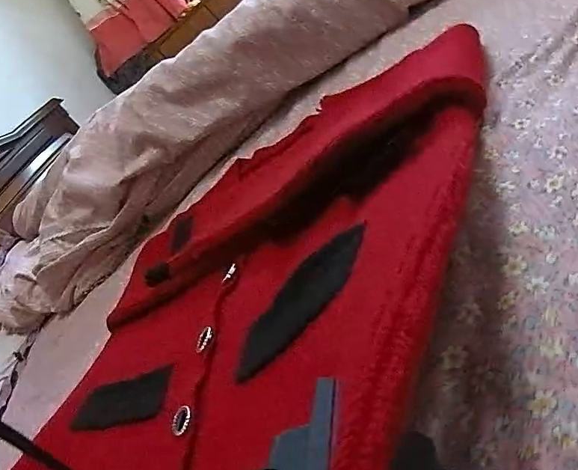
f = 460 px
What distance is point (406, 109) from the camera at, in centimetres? The z-distance from the camera to point (406, 109) is 28.5 cm.
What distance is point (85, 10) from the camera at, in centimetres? The z-distance from the camera to point (85, 10) is 240.6 cm.
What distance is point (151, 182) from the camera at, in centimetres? The z-distance from the camera to point (151, 182) is 69.9 cm.
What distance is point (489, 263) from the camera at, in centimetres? The z-distance from the camera to point (489, 263) is 20.4 cm.
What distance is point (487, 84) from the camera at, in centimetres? The z-distance from the camera to point (487, 84) is 31.9 cm.
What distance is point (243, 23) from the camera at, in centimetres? The z-distance from the camera to point (243, 23) is 59.5 cm.
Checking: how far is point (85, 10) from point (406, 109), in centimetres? The Euclidean distance from point (85, 10) to point (406, 109) measures 284.9 cm.
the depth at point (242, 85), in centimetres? Looking through the camera, point (242, 85) is about 62.0 cm away.
